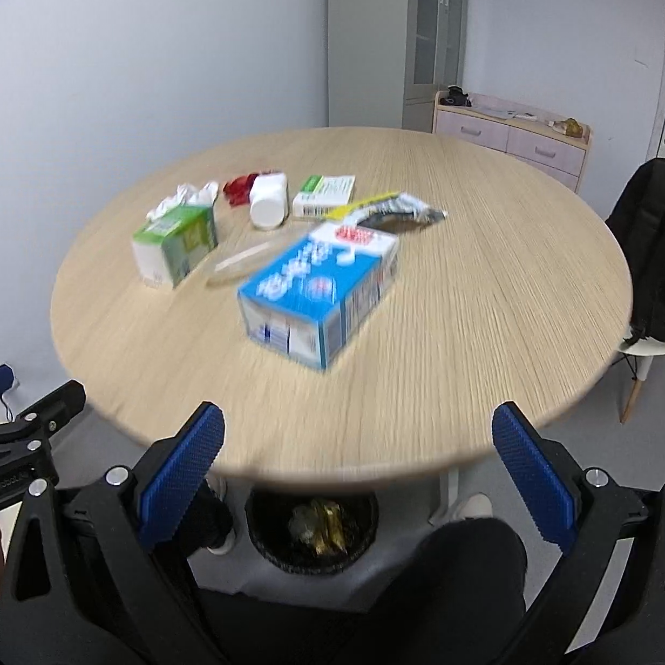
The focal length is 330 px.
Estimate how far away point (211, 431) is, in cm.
10.1
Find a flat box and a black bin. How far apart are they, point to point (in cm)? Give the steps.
Flat box: at (325, 192), depth ~ 36.2 cm
Black bin: at (312, 525), depth ~ 67.9 cm
Offset across the image ~ 64.8 cm
Depth offset = 67.9 - 36.2 = 31.7 cm
Distance = sqrt(offset across the image**2 + depth offset**2) = sqrt(64.8**2 + 31.7**2) = 72.1 cm
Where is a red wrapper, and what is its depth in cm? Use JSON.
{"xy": [236, 185], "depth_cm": 39.9}
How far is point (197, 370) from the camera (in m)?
0.201
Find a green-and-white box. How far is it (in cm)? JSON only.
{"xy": [175, 244], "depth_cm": 25.1}
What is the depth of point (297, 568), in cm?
46.5
